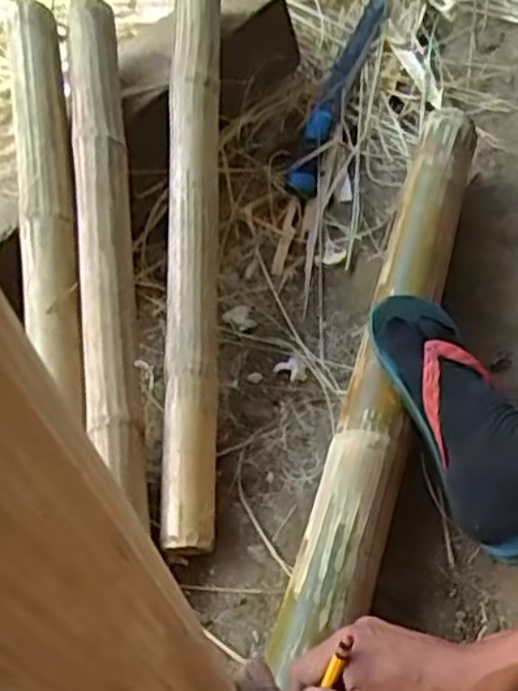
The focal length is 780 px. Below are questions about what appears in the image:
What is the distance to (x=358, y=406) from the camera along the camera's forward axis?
2.301ft

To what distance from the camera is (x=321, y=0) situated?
1.181 meters

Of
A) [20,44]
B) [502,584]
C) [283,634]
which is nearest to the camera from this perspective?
[283,634]

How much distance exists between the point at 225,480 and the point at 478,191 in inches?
19.97

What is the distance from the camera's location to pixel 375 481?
0.660 meters

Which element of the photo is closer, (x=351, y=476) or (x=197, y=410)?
(x=351, y=476)

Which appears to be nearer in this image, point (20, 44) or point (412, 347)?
point (412, 347)

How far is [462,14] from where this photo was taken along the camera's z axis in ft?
4.017

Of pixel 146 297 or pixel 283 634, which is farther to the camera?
pixel 146 297

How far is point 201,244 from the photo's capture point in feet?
2.640

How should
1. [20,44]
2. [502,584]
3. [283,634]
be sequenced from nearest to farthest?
[283,634], [502,584], [20,44]

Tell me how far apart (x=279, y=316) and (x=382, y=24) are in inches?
20.55

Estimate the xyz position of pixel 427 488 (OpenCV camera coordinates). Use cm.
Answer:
(15.8, 13.4, 70.6)

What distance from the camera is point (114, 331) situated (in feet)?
2.528

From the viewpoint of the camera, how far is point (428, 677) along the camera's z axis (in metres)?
0.405

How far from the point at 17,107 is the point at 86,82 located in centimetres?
7.5

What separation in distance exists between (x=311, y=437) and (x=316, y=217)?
329 millimetres

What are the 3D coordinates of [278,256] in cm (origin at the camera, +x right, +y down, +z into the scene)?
(2.8, -10.4, 98.3)

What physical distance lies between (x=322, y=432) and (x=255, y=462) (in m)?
0.077

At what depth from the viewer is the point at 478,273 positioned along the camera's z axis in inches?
35.57

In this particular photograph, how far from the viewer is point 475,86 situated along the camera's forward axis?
3.732 feet

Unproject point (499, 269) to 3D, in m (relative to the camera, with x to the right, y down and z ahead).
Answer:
(0.286, -0.090, 0.916)

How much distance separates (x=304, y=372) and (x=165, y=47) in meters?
0.435
